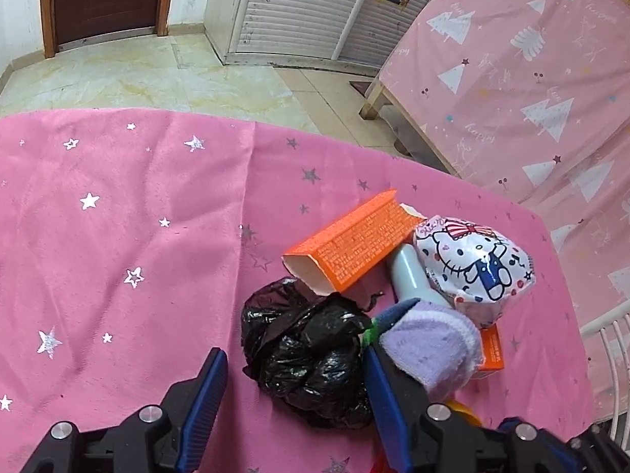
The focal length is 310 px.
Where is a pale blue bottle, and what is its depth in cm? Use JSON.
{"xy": [412, 281], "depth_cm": 15.3}
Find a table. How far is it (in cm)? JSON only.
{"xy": [88, 244], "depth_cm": 13.0}
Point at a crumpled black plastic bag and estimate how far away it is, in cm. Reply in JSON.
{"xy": [310, 351], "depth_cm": 11.0}
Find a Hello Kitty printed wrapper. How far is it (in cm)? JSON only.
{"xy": [475, 265], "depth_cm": 13.6}
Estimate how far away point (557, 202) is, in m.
0.854
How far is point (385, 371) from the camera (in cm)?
9.5
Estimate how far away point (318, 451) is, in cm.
12.2
